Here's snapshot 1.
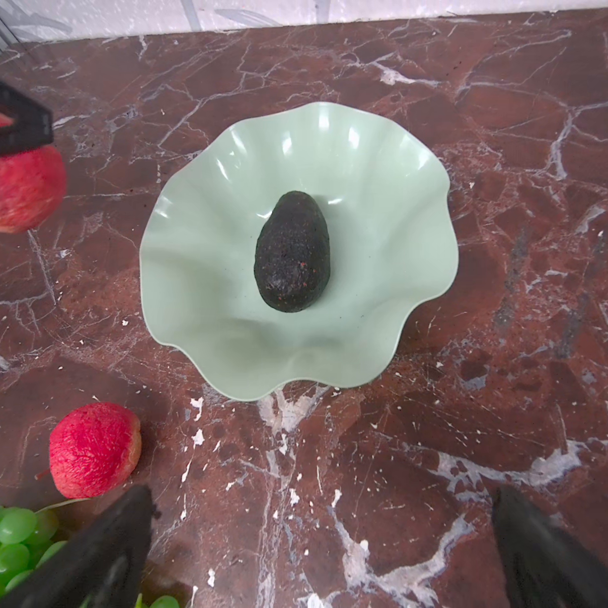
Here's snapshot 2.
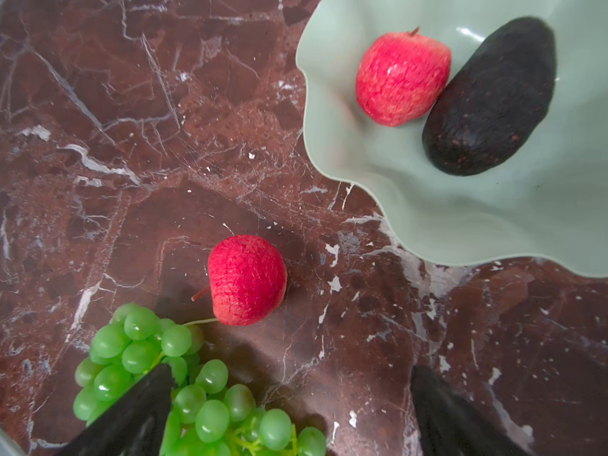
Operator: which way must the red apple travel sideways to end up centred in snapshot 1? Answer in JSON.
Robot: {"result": "right"}
